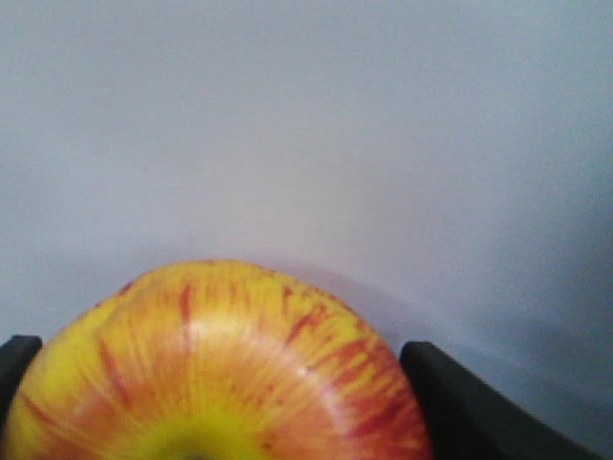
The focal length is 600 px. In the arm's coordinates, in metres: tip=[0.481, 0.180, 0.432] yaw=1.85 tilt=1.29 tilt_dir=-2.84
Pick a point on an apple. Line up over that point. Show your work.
Apple: at (213, 409)
Where the gripper would land: (226, 384)
Gap right in the picture ≈ -0.001 m
Gap up in the picture ≈ -0.023 m
Picture right, in the arm's axes = (cos(yaw), sin(yaw)) = (cos(1.85), sin(1.85)) = (-0.276, 0.961)
Picture up, in the arm's axes = (-sin(yaw), cos(yaw)) = (-0.961, -0.276)
Move = gap right · picture right + gap up · picture up = -0.001 · (-0.276, 0.961) + (-0.023) · (-0.961, -0.276) = (0.022, 0.005) m
Target = tip + move = (0.481, 0.180) + (0.022, 0.005) = (0.503, 0.185) m
Distance to move = √(0.022² + 0.005²) = 0.023 m
Lined up before the move (within 0.02 m)? 0.023 ≥ 0.02, so no
